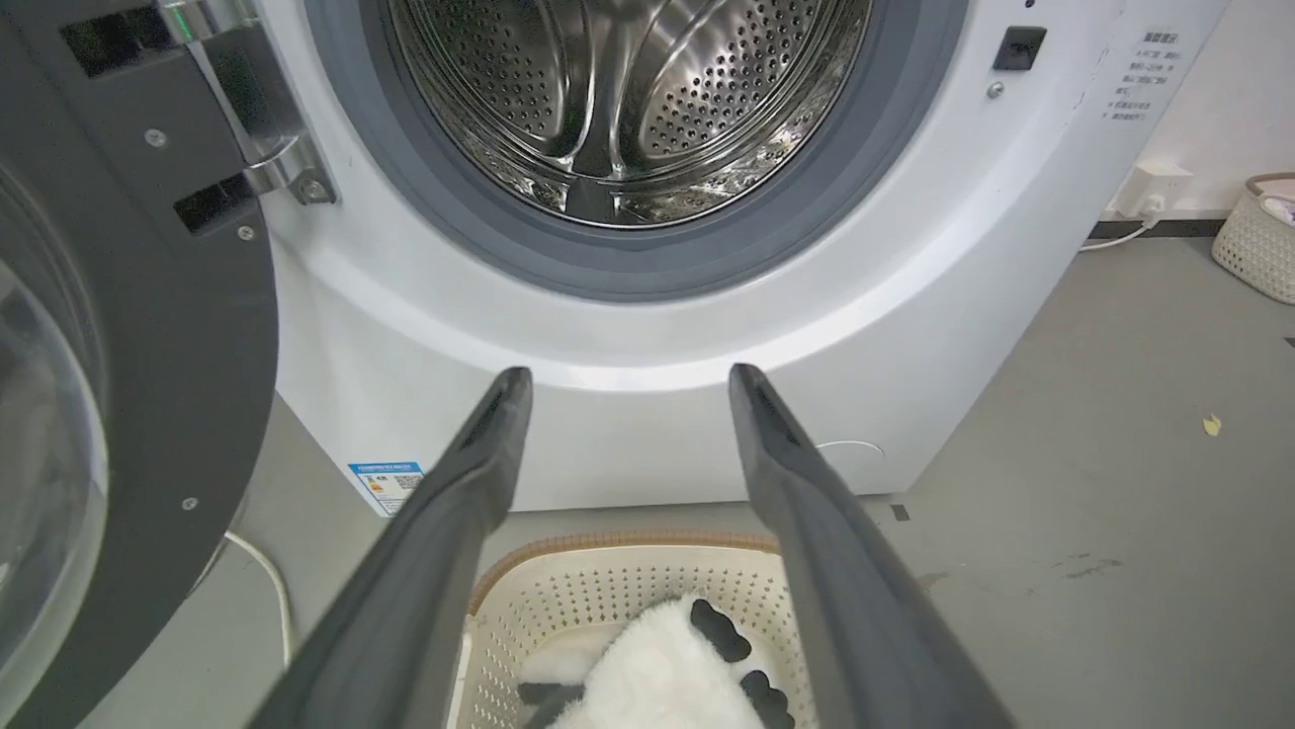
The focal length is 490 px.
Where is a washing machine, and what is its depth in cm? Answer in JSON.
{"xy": [361, 200], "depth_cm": 31.0}
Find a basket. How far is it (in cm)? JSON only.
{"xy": [573, 583], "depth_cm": 44.1}
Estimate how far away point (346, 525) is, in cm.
58.0
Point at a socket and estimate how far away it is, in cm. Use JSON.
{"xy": [1157, 178], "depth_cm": 84.6}
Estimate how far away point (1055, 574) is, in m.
0.522
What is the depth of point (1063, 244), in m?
0.324
